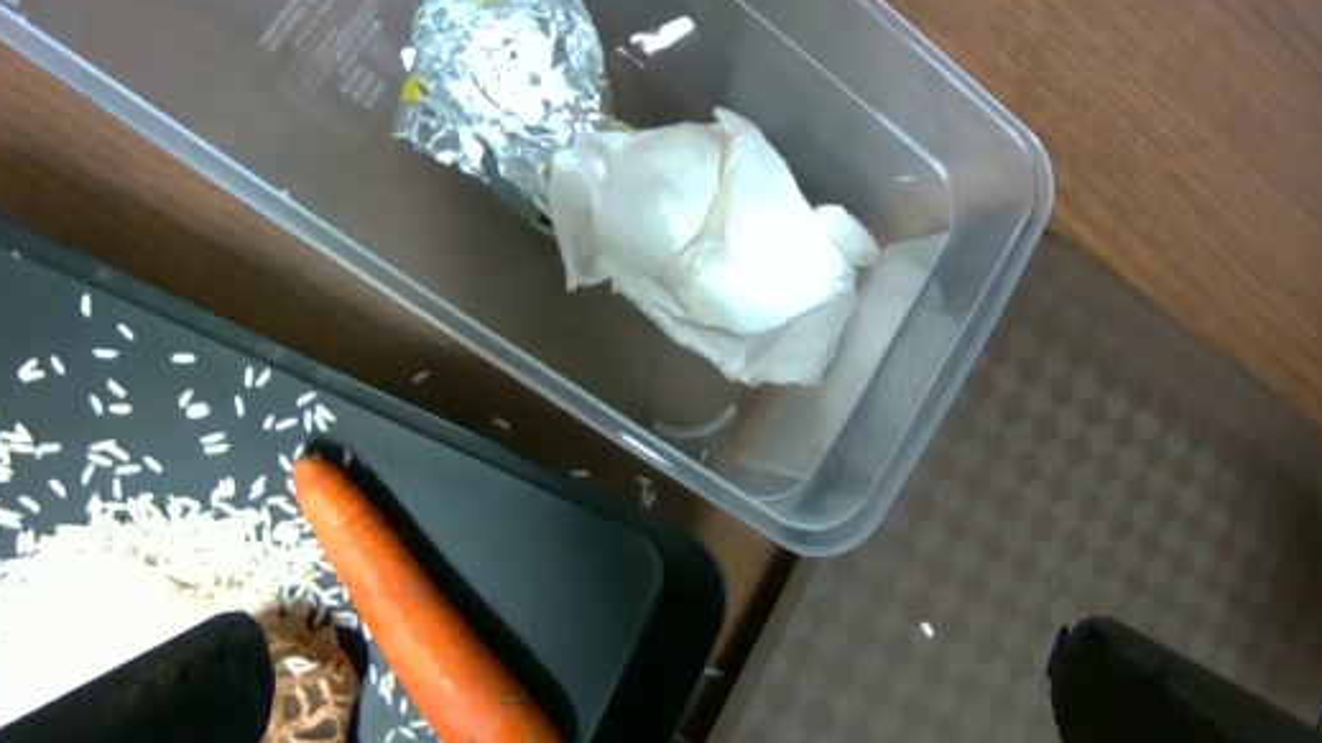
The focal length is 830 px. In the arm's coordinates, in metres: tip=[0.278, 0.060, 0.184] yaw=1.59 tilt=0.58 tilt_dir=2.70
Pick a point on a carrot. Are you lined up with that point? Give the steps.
Carrot: at (501, 739)
Where the gripper would land: (504, 494)
Gap right in the image: about -0.001 m
Gap up in the image: about -0.071 m
Image right, in the arm's axes = (cos(yaw), sin(yaw)) = (cos(1.59), sin(1.59)) = (-0.019, 1.000)
Image up, in the arm's axes = (-sin(yaw), cos(yaw)) = (-1.000, -0.019)
Move = gap right * image right + gap up * image up = -0.001 * (-0.019, 1.000) + (-0.071) * (-1.000, -0.019) = (0.071, 0.000) m
Goal = tip + move = (0.278, 0.060) + (0.071, 0.000) = (0.349, 0.060) m
Distance to move = sqrt(0.071^2 + 0.000^2) = 0.071 m
Lined up (within 0.02 m)? 0.071 >= 0.02, so no
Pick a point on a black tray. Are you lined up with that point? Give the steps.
Black tray: at (537, 547)
Where the gripper would land: (504, 494)
Gap right in the image: about 0.012 m
Gap up in the image: about -0.018 m
Image right, in the arm's axes = (cos(yaw), sin(yaw)) = (cos(1.59), sin(1.59)) = (-0.019, 1.000)
Image up, in the arm's axes = (-sin(yaw), cos(yaw)) = (-1.000, -0.019)
Move = gap right * image right + gap up * image up = 0.012 * (-0.019, 1.000) + (-0.018) * (-1.000, -0.019) = (0.018, 0.012) m
Goal = tip + move = (0.278, 0.060) + (0.018, 0.012) = (0.296, 0.072) m
Distance to move = sqrt(0.018^2 + 0.012^2) = 0.022 m
Lined up (within 0.02 m)? 0.022 >= 0.02, so no
